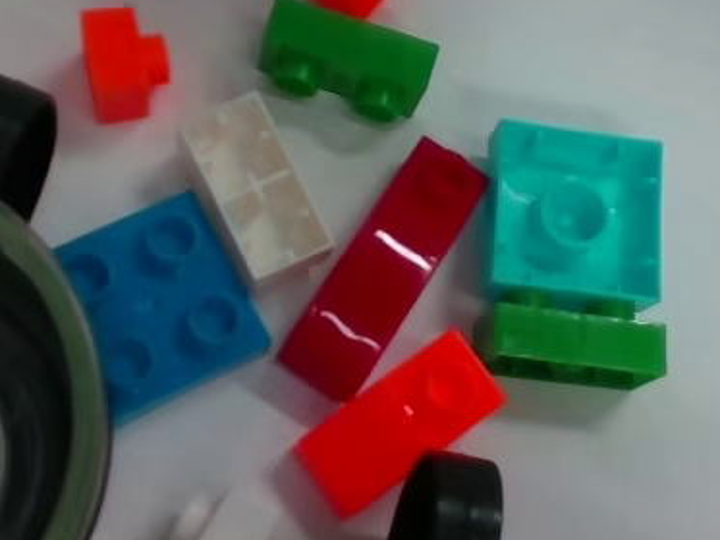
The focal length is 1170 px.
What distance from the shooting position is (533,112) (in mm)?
230

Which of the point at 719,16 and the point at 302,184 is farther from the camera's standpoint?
the point at 719,16

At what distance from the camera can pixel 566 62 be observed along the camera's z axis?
23.4cm

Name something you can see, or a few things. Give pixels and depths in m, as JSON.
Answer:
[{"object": "teal block", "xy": [578, 211], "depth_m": 0.216}, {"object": "blue block", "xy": [163, 303], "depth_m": 0.196}, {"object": "dark red block", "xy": [388, 267], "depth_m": 0.206}]

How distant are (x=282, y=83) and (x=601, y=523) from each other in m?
0.10

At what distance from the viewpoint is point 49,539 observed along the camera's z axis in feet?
0.49

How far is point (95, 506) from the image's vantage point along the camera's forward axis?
15.2cm

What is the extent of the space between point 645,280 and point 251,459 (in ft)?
0.25

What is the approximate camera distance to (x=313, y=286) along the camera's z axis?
0.694ft

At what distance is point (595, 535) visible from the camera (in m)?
0.21

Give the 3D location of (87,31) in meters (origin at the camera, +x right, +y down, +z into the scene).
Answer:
(-0.047, -0.041, 0.203)

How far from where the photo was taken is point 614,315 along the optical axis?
8.29 inches

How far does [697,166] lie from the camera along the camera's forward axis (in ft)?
0.77

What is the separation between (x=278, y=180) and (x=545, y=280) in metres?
0.05

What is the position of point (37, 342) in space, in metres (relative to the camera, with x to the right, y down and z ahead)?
(-0.048, 0.011, 0.177)

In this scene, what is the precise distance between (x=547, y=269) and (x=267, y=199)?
5.2 centimetres
